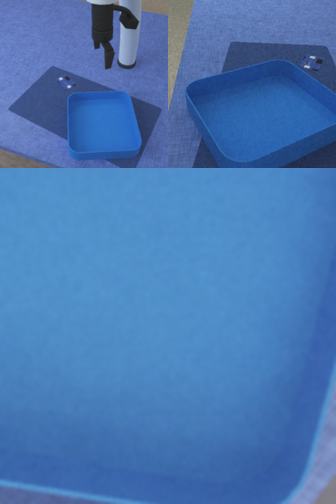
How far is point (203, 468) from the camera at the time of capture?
0.45 m

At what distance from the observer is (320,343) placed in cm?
42.6

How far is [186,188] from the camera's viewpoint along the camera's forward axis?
412mm

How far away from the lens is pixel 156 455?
1.465ft

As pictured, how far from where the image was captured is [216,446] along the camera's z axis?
0.45 meters

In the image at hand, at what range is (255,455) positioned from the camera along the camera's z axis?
17.88 inches
